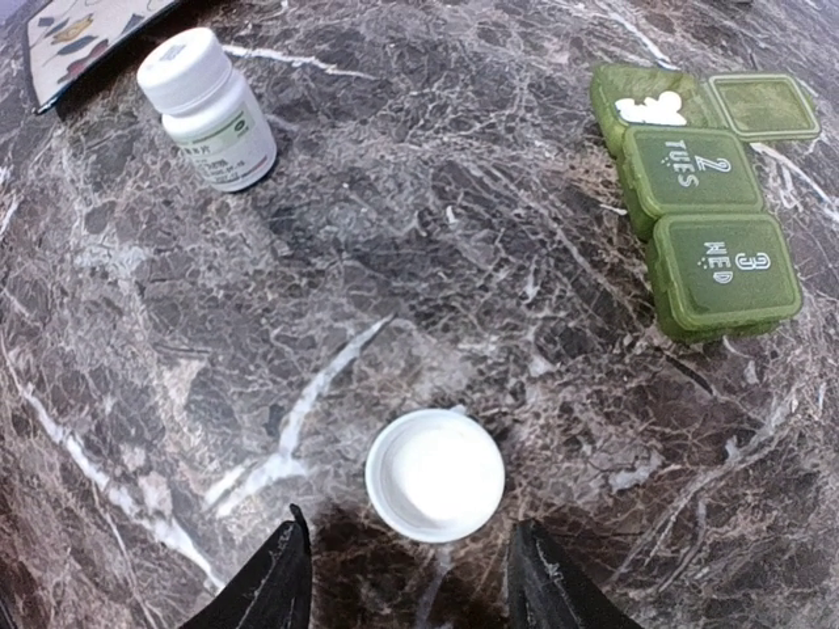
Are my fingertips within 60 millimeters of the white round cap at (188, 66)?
no
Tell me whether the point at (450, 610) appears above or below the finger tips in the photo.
below
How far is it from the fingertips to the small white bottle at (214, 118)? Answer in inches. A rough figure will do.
~5 inches
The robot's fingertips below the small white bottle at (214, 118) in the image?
yes
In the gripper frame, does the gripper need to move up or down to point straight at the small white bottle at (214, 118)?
up
